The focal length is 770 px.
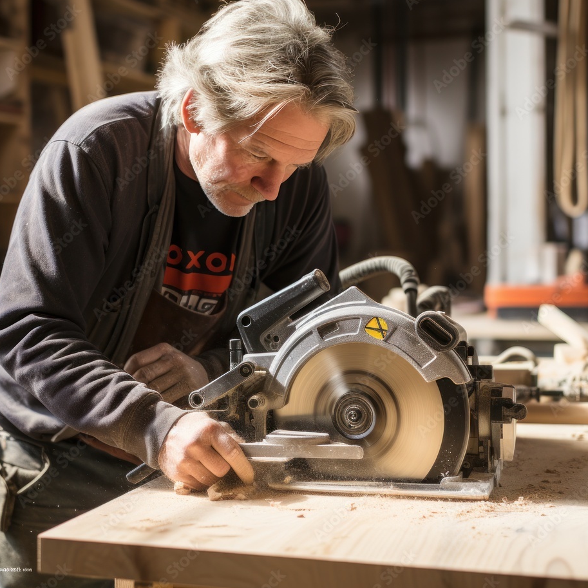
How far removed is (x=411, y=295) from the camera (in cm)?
169

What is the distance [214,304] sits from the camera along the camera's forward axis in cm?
178

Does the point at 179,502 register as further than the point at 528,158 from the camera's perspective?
No

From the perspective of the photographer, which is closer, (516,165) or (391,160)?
(516,165)

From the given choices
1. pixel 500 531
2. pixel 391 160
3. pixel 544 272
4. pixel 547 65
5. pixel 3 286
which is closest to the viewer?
pixel 500 531

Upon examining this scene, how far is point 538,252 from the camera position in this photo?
3829 mm

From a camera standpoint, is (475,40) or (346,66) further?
(475,40)

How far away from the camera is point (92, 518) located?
3.64ft

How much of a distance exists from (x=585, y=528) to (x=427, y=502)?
0.80ft

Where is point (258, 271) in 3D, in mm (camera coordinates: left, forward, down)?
(86, 1869, -55)

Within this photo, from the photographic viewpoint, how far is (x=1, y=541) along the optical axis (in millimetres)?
1665

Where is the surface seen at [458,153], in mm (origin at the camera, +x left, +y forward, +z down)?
(-1601, 7504, -1369)

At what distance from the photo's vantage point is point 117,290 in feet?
5.33

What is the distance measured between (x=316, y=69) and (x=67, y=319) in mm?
648

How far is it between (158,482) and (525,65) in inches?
130

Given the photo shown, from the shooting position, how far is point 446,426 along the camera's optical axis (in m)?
1.28

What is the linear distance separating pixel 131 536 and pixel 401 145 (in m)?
6.15

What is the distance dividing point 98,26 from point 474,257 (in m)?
3.81

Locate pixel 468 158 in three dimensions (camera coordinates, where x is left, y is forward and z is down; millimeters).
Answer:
(-1625, 7165, -1259)

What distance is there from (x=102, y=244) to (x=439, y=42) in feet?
21.5

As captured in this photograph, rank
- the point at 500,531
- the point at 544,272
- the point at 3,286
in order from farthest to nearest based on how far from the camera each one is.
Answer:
1. the point at 544,272
2. the point at 3,286
3. the point at 500,531

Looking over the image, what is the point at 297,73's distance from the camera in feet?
4.66

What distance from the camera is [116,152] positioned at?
4.94 ft
